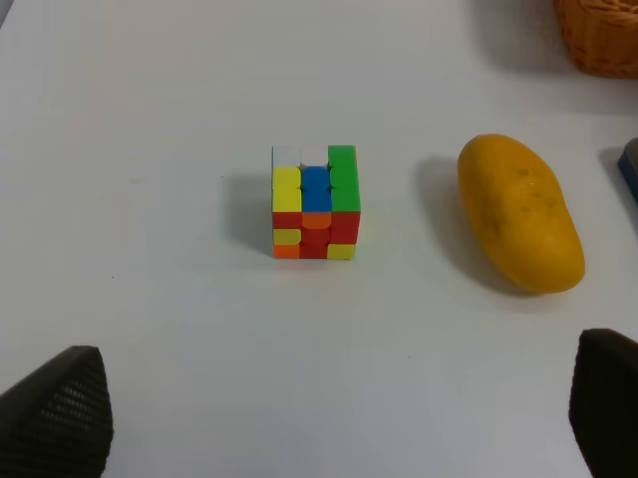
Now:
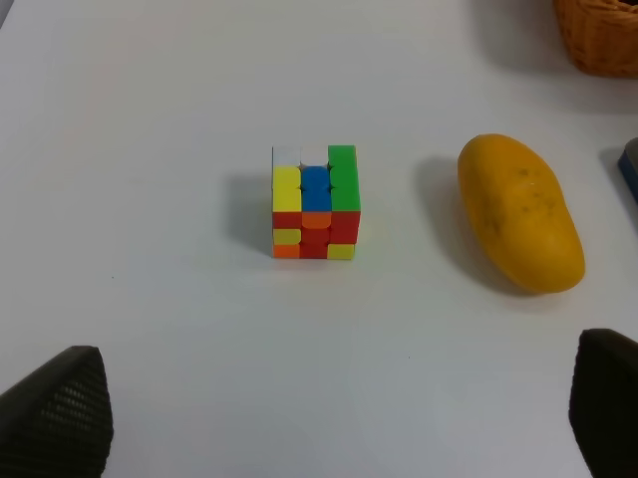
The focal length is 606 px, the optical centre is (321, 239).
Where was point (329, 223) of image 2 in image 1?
moved
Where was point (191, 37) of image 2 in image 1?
out of view
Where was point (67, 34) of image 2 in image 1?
out of view
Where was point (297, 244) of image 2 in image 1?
moved
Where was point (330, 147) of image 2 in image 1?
moved
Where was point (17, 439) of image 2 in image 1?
on the gripper
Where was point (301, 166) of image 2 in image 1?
moved
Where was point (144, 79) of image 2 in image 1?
out of view
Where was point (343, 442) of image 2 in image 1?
out of view
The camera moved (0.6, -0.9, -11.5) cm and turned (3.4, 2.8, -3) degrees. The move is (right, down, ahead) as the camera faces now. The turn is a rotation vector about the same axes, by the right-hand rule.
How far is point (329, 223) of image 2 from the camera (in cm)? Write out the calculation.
In image 1: it moved, so can't triangulate
Depth by eye ≈ 32.2 cm
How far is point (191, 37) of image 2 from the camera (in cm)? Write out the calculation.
In image 1: out of view, so can't triangulate
Depth by eye ≈ 45.1 cm
